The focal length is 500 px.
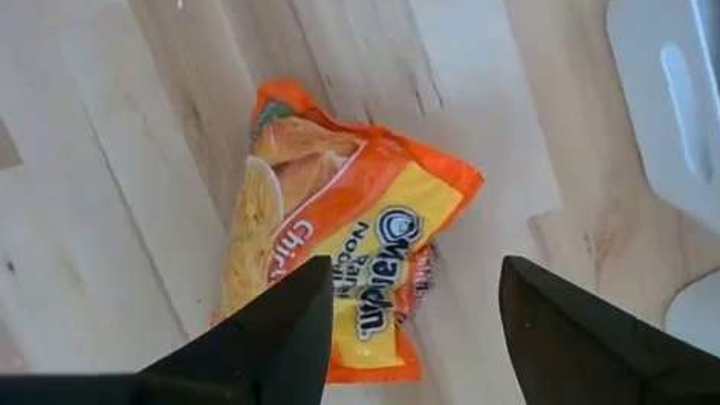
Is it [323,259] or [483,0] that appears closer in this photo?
[323,259]

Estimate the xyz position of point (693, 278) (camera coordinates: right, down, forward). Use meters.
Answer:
(0.184, 0.042, 0.266)

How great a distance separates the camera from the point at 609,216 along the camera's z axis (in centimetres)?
26.0

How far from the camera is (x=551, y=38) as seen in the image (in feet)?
0.80

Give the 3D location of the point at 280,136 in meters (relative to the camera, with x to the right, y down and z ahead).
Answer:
(-0.037, -0.030, 0.228)

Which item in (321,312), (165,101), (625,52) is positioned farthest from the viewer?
(165,101)

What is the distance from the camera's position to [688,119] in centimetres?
19.1

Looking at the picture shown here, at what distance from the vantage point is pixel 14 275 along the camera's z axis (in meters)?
0.28

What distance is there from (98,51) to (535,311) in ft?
0.83

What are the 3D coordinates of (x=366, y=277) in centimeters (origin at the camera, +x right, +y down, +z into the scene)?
(0.3, 3.5, 22.9)

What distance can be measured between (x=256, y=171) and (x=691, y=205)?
0.20 meters

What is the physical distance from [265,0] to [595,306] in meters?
0.22

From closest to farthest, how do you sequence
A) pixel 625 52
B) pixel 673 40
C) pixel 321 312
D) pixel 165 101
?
pixel 321 312 → pixel 673 40 → pixel 625 52 → pixel 165 101

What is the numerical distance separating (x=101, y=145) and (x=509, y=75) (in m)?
0.21

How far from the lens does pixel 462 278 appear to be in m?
0.27

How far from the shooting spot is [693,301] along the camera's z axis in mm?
249

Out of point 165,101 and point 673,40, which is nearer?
point 673,40

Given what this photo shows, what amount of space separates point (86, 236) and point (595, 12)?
291 millimetres

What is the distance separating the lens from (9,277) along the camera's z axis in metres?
0.28

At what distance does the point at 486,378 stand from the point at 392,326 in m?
0.09

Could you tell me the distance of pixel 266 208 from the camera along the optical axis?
0.742 ft

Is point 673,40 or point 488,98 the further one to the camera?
point 488,98

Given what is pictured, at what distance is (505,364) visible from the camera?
280 millimetres
